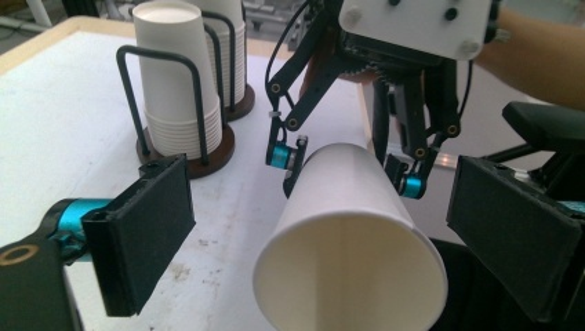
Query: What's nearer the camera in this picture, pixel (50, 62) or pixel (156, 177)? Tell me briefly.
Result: Looking at pixel (50, 62) and pixel (156, 177), the camera sits closer to pixel (156, 177).
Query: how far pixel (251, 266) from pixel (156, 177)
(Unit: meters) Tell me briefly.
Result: A straight line from pixel (251, 266) to pixel (156, 177) would be 0.191 m long.
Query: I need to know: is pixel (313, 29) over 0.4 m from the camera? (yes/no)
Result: no
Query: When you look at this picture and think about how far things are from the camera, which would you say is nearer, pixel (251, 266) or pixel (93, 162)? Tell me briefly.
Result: Between pixel (251, 266) and pixel (93, 162), the lens is nearest to pixel (251, 266).
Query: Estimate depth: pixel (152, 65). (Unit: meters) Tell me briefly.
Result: The z-distance from the camera to pixel (152, 65) is 0.253 m.
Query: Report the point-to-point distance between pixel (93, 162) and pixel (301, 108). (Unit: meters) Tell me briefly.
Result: Pixel (93, 162) and pixel (301, 108) sit about 0.260 m from each other.
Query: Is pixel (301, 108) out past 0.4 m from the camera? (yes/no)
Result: no
